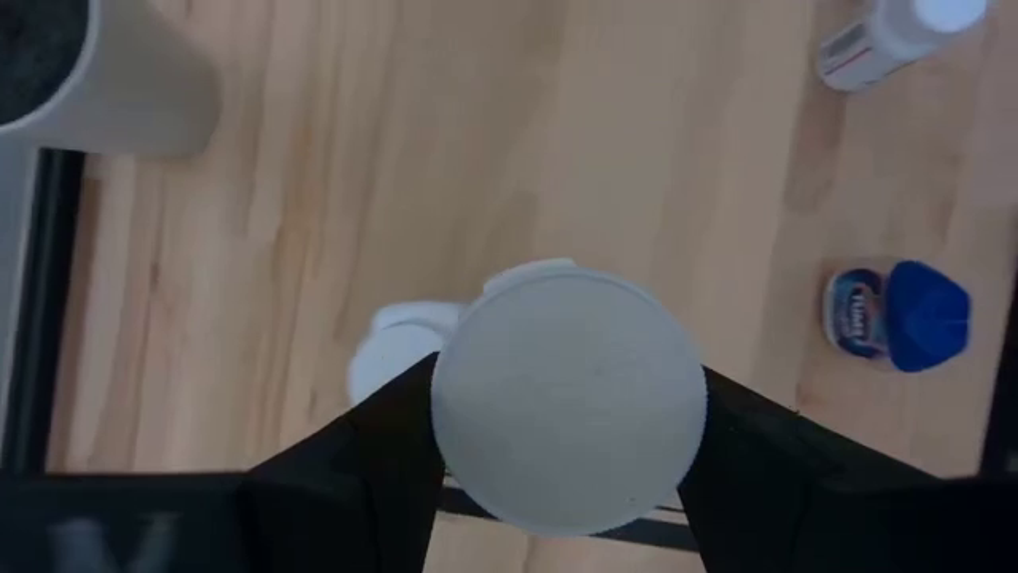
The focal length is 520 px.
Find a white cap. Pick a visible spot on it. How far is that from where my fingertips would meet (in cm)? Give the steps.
Where the fingertips would meet: at (560, 381), depth ≈ 11.0 cm
White cap: at (570, 387), depth ≈ 8.0 cm
Forward = object depth − fingertip depth = 8.0 − 11.0 = -3.0 cm
Right of the fingertips ≈ -0.1 cm
Down from the fingertips ≈ -0.4 cm
Distance = √(forward² + right² + down²) = √((-3.0)² + (-0.1)² + (-0.4)²) = 3.0 cm
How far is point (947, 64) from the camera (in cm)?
38.8
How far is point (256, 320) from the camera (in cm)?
39.7
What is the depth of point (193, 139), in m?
0.376
